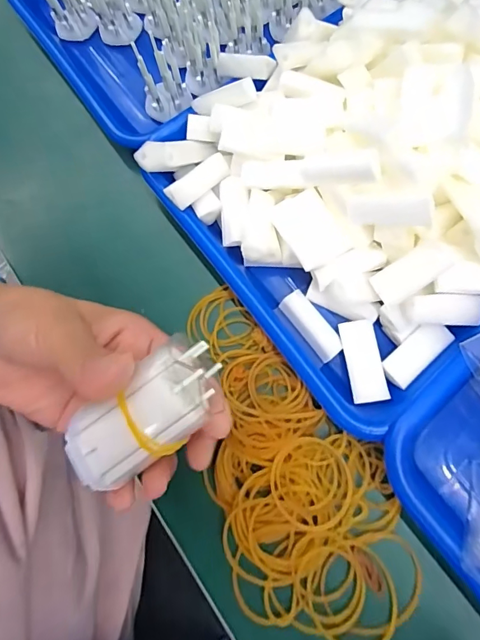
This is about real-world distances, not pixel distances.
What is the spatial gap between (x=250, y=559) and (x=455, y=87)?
28.6 cm

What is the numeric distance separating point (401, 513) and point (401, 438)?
0.048 m

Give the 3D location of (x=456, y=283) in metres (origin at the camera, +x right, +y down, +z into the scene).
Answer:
(0.127, -0.027, 0.251)

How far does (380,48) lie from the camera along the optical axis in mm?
221

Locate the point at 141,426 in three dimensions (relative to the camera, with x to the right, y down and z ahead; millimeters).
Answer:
(-40, 37, 202)

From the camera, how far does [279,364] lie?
29.4cm

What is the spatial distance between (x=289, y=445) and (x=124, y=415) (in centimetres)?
10.8

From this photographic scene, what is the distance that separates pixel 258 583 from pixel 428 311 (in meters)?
0.172

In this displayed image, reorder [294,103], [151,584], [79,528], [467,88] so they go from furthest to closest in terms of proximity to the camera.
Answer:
[151,584] > [79,528] > [294,103] > [467,88]

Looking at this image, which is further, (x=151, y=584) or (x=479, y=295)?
(x=151, y=584)

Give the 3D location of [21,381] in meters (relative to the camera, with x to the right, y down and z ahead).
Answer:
(-0.116, 0.024, 0.251)

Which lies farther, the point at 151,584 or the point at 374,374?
the point at 151,584

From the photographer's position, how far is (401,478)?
0.258 meters

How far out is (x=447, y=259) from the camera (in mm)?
236

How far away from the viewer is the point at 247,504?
27.8cm

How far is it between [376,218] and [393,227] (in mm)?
11

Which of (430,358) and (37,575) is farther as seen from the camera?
(37,575)

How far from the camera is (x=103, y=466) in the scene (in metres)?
0.211

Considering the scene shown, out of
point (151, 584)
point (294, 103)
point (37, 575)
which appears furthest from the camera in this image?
point (151, 584)

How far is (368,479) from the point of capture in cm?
28.4

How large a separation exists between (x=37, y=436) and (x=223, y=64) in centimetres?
29.3

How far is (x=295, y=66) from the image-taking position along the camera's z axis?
25.2 cm

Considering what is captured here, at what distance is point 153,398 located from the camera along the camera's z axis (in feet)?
0.660
